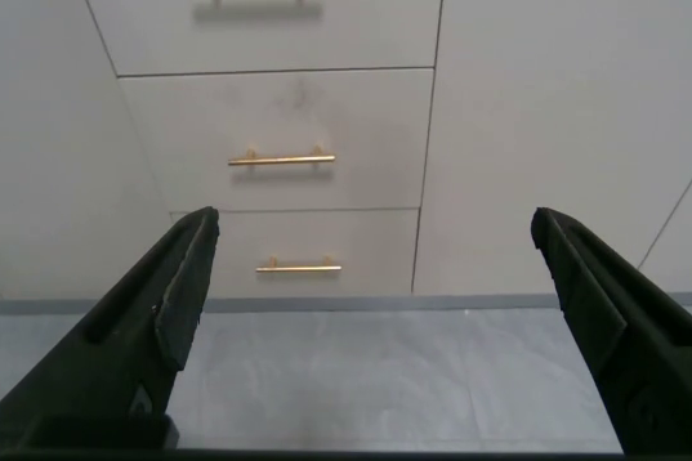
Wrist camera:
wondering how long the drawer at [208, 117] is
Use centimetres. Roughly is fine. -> around 41 centimetres
